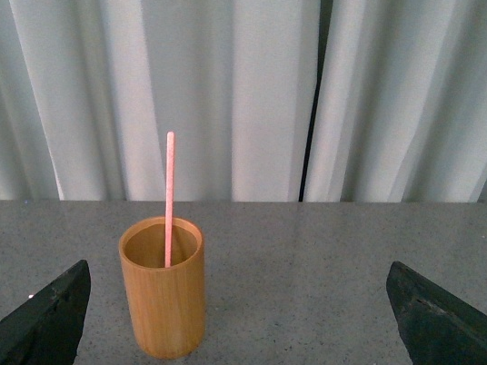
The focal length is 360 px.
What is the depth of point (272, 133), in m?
0.578
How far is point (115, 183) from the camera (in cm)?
68.4
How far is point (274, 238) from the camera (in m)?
0.558
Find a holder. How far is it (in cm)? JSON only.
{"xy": [163, 299], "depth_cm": 32.9}
